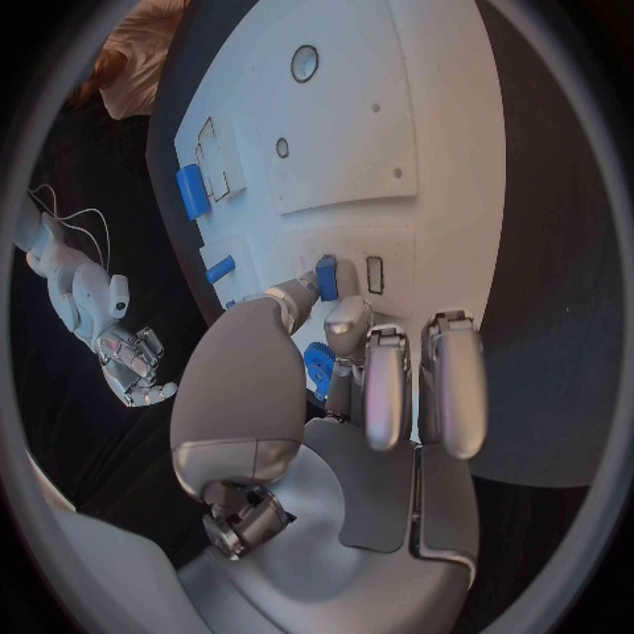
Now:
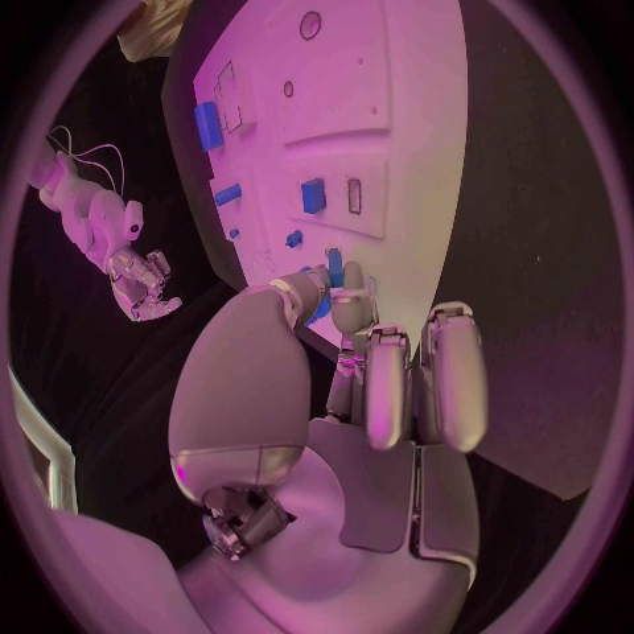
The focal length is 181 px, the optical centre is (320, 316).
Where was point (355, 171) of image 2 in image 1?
[376, 247]
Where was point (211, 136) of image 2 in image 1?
[197, 204]
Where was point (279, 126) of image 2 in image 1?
[274, 193]
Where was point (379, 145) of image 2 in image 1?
[403, 214]
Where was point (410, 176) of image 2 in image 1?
[441, 248]
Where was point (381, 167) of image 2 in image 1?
[407, 241]
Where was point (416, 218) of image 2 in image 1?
[448, 294]
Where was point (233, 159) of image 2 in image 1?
[222, 228]
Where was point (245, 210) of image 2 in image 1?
[241, 284]
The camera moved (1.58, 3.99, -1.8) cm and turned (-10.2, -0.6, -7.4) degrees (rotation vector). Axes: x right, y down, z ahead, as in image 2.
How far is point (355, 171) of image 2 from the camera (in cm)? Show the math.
Same point in image 1: (376, 247)
Lens distortion: too large to triangulate
Depth by eye ≈ 12.2 cm
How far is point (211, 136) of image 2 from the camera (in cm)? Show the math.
Same point in image 1: (197, 204)
Lens distortion: too large to triangulate
Depth by eye ≈ 18.6 cm
